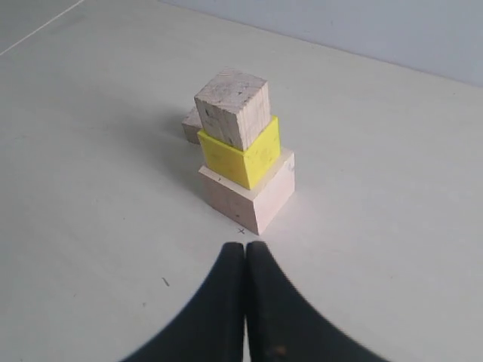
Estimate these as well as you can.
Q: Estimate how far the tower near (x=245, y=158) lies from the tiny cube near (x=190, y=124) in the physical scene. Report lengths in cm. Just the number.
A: 19.7
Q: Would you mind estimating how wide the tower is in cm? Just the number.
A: 9.6
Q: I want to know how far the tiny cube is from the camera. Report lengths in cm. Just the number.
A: 53.5
